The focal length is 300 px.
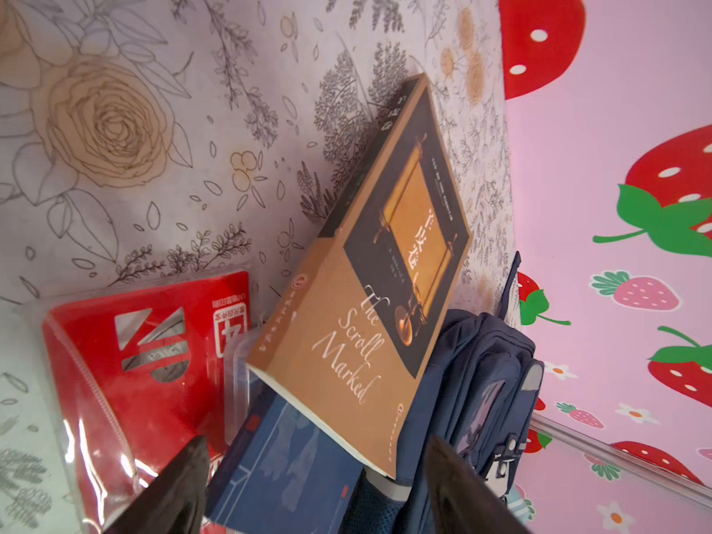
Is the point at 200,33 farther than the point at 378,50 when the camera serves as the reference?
No

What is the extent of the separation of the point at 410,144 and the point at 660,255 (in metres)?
0.44

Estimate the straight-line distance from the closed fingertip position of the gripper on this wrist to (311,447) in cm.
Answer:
8.1

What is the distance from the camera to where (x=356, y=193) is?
0.509 feet

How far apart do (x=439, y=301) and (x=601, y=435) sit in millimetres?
846

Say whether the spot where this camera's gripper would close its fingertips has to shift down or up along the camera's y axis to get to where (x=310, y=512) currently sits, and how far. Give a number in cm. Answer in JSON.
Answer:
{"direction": "down", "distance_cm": 7.9}

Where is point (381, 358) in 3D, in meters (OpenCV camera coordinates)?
(0.014, 0.053, 0.184)

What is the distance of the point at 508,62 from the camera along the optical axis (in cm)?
37.9

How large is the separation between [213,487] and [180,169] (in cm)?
12.0

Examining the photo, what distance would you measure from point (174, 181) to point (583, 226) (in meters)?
0.53

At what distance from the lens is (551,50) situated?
35.5cm

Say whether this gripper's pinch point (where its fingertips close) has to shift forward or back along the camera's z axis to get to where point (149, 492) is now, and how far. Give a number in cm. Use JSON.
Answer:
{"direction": "back", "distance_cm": 2.8}

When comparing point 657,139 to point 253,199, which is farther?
point 657,139

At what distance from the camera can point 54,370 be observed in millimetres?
85

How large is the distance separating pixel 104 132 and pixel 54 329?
0.07 metres

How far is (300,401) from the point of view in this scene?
121 mm

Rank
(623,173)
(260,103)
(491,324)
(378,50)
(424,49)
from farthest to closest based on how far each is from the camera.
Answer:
(623,173) > (491,324) > (424,49) > (378,50) > (260,103)

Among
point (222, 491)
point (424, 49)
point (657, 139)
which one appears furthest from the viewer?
point (657, 139)

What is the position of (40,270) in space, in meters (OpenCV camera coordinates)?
(-0.105, 0.001, 0.086)

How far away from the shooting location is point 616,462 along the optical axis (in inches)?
31.34

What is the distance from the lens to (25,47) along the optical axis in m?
0.08

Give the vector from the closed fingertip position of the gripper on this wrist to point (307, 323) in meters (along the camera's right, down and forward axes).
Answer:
(-0.008, -0.033, 0.032)

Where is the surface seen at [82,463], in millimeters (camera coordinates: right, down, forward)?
(-102, 69, 96)

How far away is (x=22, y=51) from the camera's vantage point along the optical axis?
0.260 feet

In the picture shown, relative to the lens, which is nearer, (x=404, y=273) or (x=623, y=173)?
(x=404, y=273)

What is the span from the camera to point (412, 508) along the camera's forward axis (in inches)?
9.25

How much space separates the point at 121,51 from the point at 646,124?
18.50 inches
